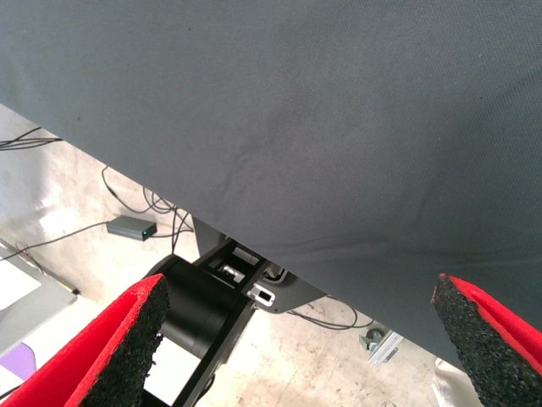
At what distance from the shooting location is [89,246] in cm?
172.4

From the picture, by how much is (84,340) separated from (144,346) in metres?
0.015

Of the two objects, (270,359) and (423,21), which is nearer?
(423,21)

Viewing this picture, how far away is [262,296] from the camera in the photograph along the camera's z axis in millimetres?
1004

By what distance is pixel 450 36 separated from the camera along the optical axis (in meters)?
0.153

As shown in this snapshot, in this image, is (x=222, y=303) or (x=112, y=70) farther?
(x=222, y=303)

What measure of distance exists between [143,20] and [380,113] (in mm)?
157

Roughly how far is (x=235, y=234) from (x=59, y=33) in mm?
190

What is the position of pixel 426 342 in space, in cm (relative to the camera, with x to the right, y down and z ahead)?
(10.5, 9.1, 22.3)

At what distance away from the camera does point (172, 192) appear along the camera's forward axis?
249mm

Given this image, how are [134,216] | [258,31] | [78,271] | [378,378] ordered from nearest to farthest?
[258,31] → [378,378] → [134,216] → [78,271]

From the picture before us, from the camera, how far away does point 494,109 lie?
0.158m

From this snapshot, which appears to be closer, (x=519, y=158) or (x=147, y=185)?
(x=519, y=158)

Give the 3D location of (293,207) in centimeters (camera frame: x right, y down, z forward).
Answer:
(1.3, -0.2, 21.9)

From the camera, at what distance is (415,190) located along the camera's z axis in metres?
0.187

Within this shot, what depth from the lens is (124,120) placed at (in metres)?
0.239

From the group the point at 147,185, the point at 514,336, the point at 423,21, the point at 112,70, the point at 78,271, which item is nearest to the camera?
the point at 514,336

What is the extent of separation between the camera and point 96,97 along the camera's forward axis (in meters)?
0.239

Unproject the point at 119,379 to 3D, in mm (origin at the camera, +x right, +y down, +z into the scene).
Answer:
(-33, 37, 70)

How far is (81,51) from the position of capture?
0.228 metres

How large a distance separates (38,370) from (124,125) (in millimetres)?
211

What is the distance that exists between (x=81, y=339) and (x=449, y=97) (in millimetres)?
181

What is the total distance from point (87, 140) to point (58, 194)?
169.7 centimetres
